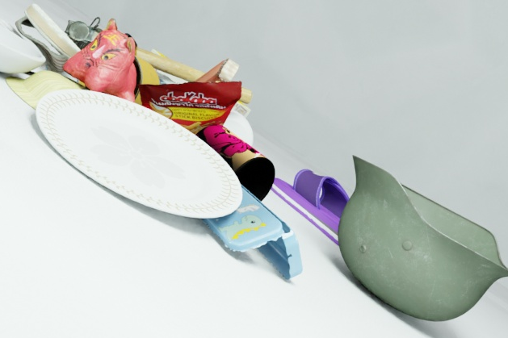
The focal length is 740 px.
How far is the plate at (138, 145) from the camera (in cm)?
80.4
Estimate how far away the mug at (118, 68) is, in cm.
110.0
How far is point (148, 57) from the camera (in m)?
1.204
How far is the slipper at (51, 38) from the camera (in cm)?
112.5
